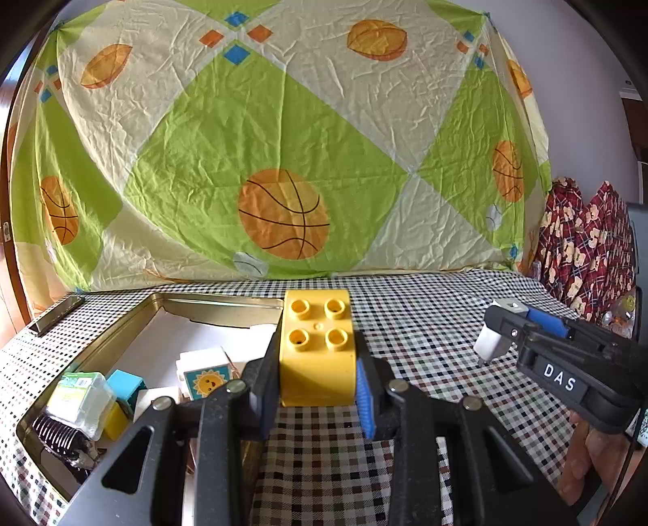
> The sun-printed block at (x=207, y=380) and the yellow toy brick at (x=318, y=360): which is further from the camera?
The sun-printed block.
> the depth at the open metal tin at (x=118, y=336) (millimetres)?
217 millimetres.
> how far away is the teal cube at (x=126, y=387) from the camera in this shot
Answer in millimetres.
150 millimetres.
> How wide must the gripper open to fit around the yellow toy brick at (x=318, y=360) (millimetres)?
31 millimetres.
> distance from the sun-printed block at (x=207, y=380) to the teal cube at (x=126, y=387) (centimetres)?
8.4 centimetres.
